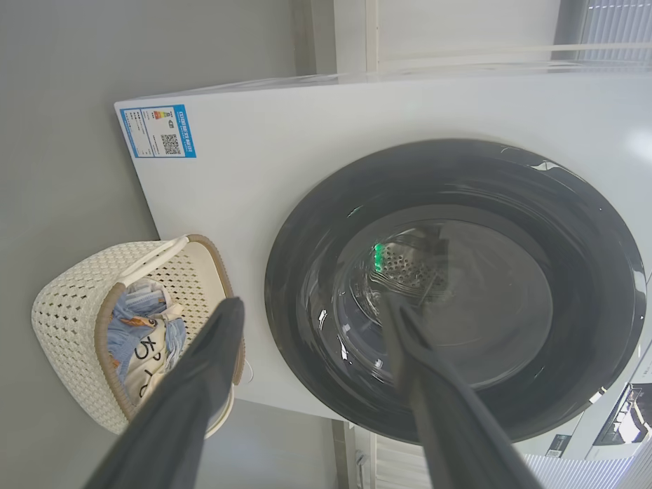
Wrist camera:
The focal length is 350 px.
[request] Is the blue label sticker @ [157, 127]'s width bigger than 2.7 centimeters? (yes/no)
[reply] yes
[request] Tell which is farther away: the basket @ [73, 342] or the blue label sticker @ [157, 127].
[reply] the blue label sticker
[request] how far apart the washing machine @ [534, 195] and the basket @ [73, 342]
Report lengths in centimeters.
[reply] about 49.3 centimeters
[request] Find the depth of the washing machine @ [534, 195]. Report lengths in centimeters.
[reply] about 34.4 centimeters
